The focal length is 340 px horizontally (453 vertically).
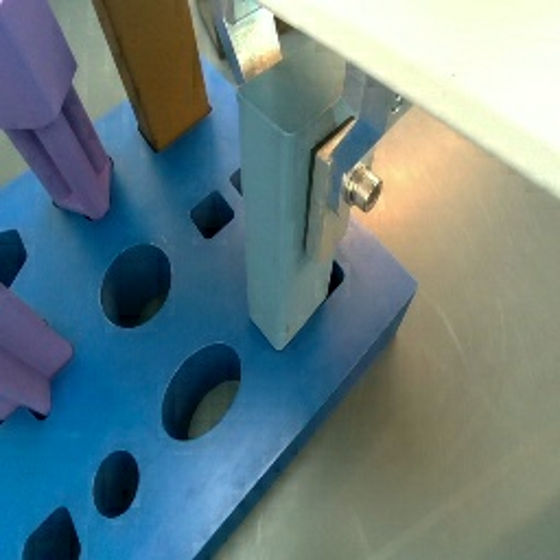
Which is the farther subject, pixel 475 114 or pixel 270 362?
pixel 270 362

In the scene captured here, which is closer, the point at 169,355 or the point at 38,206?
the point at 169,355

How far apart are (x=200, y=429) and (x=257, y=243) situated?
0.368ft

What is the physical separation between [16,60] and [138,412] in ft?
0.44

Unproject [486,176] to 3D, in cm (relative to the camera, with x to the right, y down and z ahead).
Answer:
(17.9, -6.7, 28.5)

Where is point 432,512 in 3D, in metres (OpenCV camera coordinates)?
(0.092, 0.100, 0.196)

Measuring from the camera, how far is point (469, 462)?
205mm

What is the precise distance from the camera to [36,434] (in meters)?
0.17

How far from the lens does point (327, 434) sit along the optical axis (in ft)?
0.71

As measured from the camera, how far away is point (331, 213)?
134 millimetres

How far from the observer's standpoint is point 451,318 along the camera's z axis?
240 millimetres

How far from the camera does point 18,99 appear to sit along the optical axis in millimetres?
161

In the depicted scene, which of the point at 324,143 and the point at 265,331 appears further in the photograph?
the point at 265,331

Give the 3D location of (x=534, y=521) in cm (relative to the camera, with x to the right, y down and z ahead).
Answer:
(14.8, 10.1, 19.2)

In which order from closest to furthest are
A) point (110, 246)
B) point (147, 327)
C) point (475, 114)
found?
point (475, 114)
point (147, 327)
point (110, 246)

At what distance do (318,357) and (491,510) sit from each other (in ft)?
0.40

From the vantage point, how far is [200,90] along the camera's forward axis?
0.24 metres

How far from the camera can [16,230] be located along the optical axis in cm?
22.6

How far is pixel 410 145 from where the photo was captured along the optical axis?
302mm

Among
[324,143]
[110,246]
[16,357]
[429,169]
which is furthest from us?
[429,169]

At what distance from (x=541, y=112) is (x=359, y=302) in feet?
0.45

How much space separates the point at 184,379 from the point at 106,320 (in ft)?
0.17

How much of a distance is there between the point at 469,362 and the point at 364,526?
0.11 m
